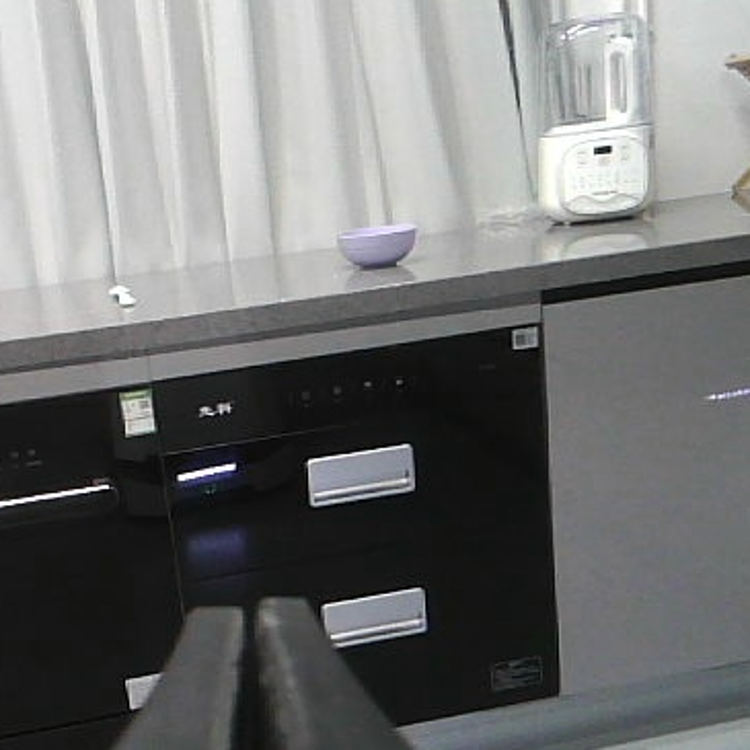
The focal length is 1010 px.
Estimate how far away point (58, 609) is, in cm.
149.2
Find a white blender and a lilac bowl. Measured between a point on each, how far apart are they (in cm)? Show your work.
White blender: at (596, 144), depth ≈ 183.2 cm
Lilac bowl: at (372, 247), depth ≈ 161.7 cm
Offset in the image plane ≈ 48.0 cm
Depth offset = 183.2 − 161.7 = 21.5 cm
Distance = √(offset in the image plane² + depth offset²) = √(48.0² + 21.5²) = 52.6 cm
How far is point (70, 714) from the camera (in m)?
1.542
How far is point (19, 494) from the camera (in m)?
1.445
